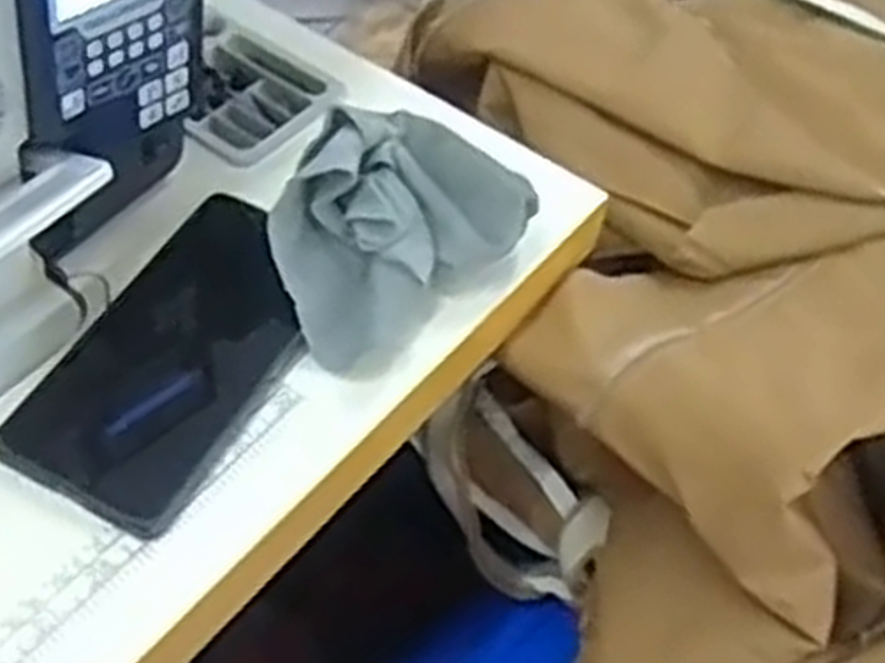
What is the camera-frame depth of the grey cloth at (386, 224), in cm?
56.5
